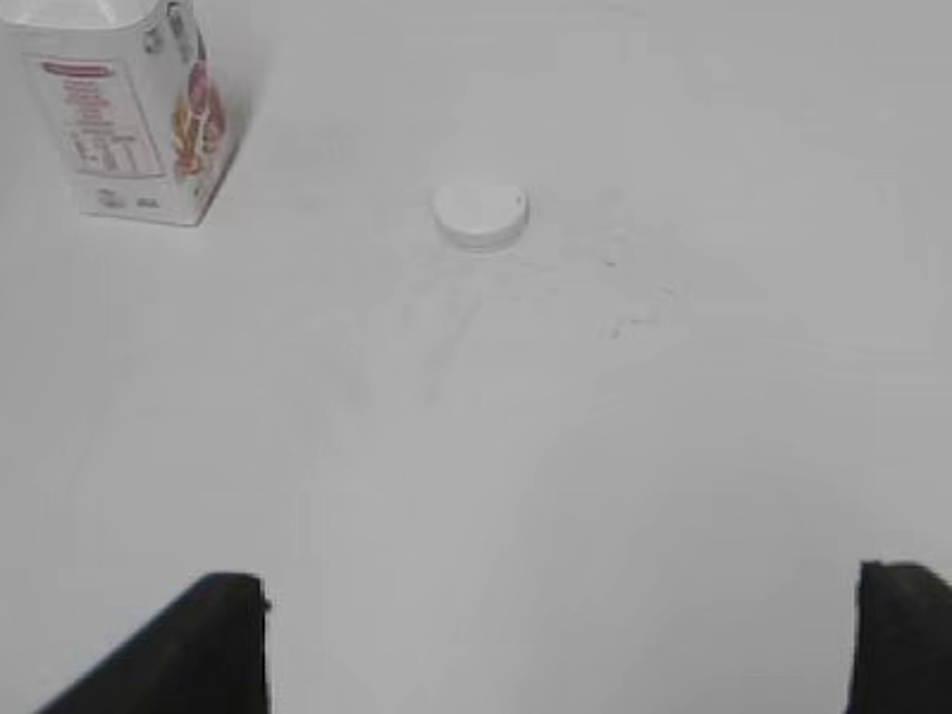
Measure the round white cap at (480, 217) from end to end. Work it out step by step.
Physical size ≈ 3.9 cm
Edge pixels: (435, 217), (528, 217)
Size in the image = 528 - 435 = 93 px
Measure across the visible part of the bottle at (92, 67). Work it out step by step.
Physical size ≈ 6.3 cm
Edge pixels: (32, 86), (199, 36)
Size in the image = √((199 - 32)² + (86 - 36)²) = 174 px
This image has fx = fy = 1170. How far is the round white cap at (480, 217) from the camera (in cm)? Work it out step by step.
Depth = focal length · physical size / size in the image = 1170 · 3.9 / 93 = 49.1 cm
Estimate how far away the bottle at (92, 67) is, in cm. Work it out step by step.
Depth = focal length · physical size / size in the image = 1170 · 6.3 / 174 = 42.4 cm
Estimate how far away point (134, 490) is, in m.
0.409
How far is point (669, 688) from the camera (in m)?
0.369
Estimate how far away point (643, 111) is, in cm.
54.4
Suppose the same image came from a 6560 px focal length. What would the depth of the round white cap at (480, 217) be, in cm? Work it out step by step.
Depth = focal length · physical size / size in the image = 6560 · 3.9 / 93 = 275.1 cm
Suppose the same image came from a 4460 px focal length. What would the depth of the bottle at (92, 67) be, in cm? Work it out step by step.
Depth = focal length · physical size / size in the image = 4460 · 6.3 / 174 = 161.5 cm
